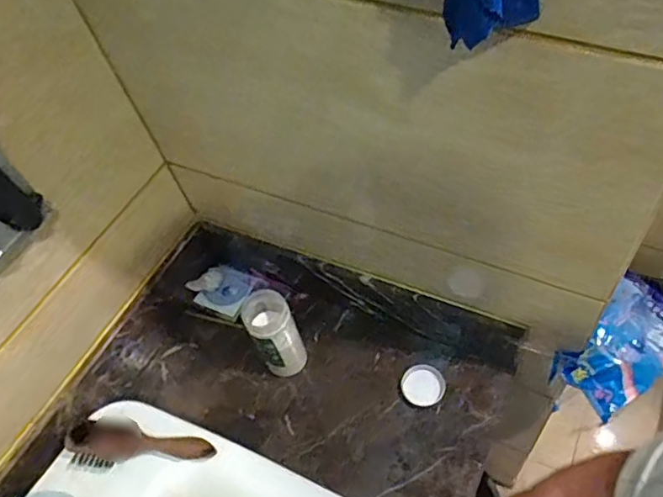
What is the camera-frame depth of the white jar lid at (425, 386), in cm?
78.9
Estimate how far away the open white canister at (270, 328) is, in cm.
76.9
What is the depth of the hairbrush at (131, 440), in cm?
64.7
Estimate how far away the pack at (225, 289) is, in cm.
88.3
